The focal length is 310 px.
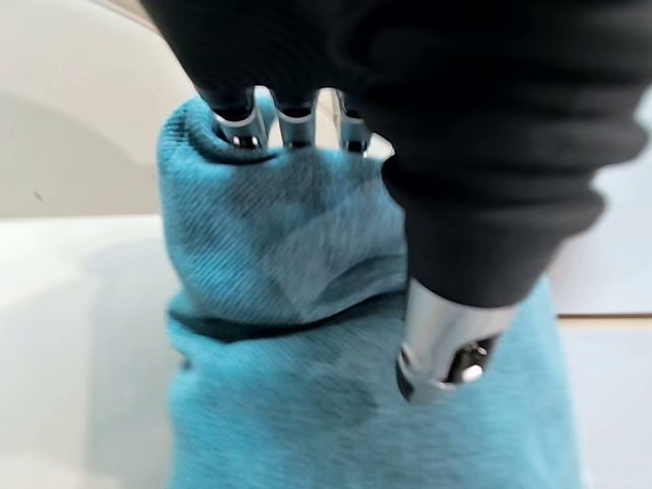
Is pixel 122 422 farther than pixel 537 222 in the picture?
Yes

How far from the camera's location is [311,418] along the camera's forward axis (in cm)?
10.9

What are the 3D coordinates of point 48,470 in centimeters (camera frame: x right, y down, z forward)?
(-8.5, 6.5, 9.0)

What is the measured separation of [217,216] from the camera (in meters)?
0.107

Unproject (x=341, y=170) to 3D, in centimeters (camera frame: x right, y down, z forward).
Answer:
(0.3, -3.1, 11.8)

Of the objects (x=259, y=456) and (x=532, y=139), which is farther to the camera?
(x=259, y=456)

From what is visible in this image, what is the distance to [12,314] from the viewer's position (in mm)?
100

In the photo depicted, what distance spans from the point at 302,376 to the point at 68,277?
9.6 cm

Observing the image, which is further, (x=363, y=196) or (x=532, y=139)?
(x=363, y=196)

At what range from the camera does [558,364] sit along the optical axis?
5.68 inches

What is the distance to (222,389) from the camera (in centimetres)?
10.7

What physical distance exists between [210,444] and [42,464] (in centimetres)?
4.7

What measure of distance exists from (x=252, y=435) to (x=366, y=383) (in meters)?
0.043

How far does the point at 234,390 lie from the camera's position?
107 mm

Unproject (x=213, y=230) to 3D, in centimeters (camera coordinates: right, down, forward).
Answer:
(-4.2, -0.7, 10.7)

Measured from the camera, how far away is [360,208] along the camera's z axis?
11.8 cm

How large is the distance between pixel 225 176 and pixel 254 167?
0.011m

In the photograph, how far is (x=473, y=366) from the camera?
77 millimetres

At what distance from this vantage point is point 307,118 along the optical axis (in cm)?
12.3

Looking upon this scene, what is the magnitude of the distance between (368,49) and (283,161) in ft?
0.238

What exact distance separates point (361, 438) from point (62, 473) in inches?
3.69
